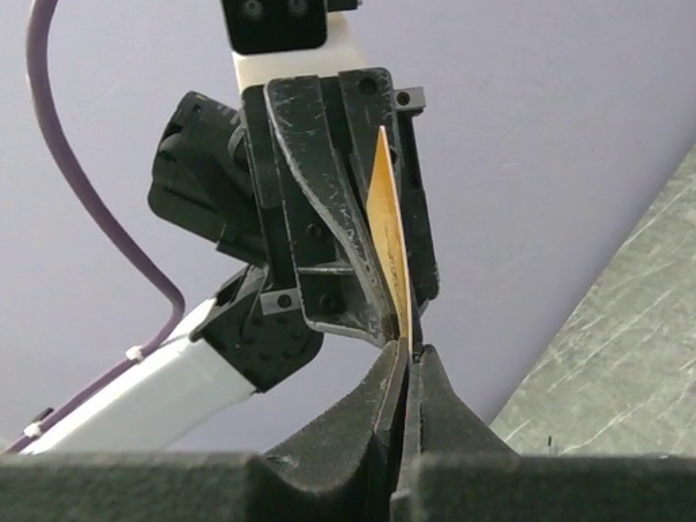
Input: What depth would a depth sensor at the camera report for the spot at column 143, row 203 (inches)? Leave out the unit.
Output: 27.6
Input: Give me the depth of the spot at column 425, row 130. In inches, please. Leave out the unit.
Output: 27.0
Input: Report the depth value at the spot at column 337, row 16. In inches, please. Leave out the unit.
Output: 10.4
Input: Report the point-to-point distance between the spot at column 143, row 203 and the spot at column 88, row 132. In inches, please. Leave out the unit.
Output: 3.6
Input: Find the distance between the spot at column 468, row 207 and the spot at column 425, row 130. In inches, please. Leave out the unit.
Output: 4.2
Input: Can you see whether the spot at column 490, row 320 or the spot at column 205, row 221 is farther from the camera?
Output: spot at column 490, row 320
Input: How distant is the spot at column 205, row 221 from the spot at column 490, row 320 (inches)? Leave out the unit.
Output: 19.3
